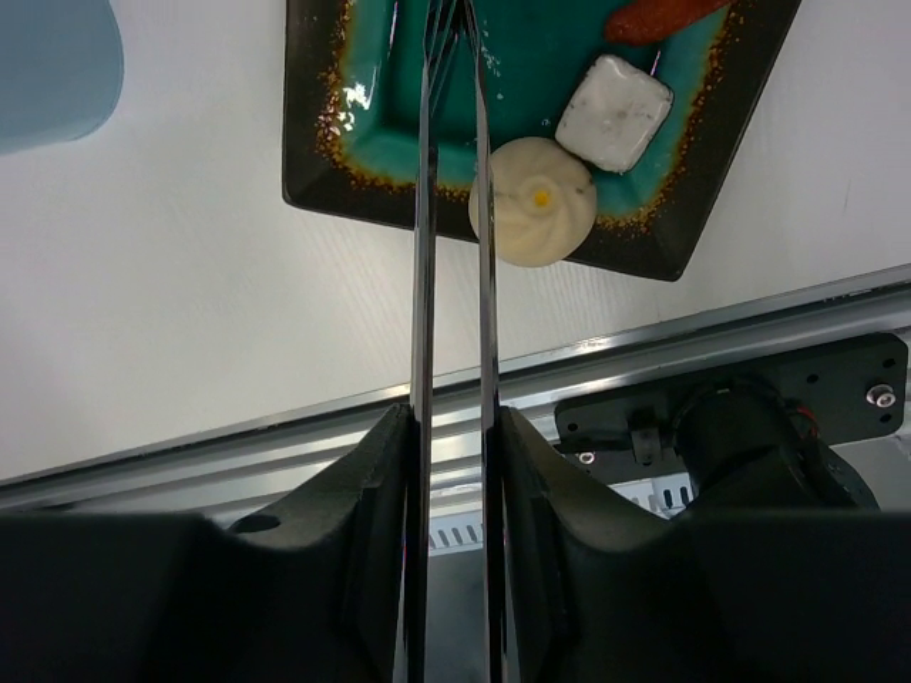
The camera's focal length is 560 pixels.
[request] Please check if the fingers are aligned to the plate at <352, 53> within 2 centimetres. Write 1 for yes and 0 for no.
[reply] 0
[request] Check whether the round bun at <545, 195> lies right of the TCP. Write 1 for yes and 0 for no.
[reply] 1
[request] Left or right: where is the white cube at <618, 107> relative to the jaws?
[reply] right
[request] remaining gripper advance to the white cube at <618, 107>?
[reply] around 15 centimetres
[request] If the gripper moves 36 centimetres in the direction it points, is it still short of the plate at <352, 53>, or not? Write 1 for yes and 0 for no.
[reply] 0
